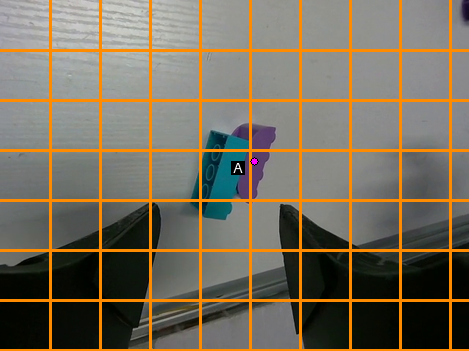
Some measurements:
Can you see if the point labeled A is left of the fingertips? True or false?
false

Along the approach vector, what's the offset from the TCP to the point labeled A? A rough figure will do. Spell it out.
three inches

